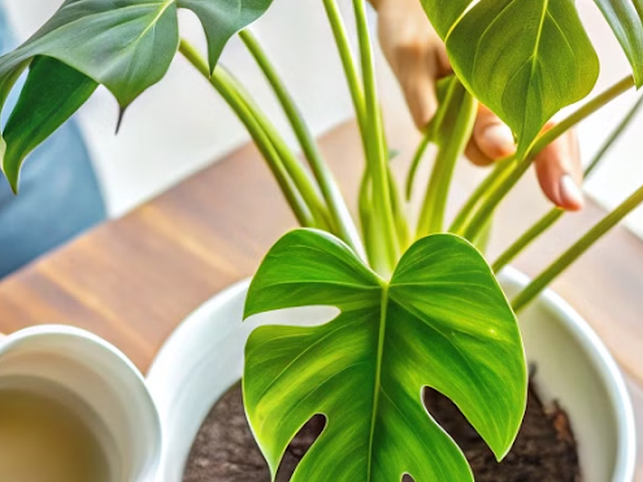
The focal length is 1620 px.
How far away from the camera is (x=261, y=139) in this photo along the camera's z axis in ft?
2.47

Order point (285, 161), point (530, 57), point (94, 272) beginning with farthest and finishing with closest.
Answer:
point (94, 272), point (285, 161), point (530, 57)

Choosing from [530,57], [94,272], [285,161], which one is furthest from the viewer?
[94,272]

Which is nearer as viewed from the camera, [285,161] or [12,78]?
[12,78]

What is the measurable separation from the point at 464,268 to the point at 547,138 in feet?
0.44

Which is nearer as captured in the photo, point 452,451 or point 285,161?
point 452,451

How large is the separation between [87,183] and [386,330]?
787mm

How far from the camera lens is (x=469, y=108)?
2.48 feet

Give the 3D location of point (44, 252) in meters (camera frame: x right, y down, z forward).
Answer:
(-0.23, 0.01, 1.35)

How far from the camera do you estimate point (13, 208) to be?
1308mm

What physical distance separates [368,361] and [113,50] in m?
0.15

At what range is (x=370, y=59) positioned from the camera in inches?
27.7

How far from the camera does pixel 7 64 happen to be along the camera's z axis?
1.99ft

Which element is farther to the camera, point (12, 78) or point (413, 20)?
point (413, 20)

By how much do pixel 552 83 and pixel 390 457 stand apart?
0.15 m

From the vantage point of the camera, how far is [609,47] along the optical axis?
2032 millimetres

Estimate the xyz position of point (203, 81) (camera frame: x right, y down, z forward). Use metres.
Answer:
(-0.16, -0.21, 2.19)

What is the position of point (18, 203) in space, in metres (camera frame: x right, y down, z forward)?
(-0.24, -0.03, 1.31)

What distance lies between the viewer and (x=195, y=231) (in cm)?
111

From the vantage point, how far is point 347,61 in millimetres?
742

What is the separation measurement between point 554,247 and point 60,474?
0.42 meters

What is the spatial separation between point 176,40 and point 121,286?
1.59 ft

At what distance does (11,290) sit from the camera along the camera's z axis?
109 cm
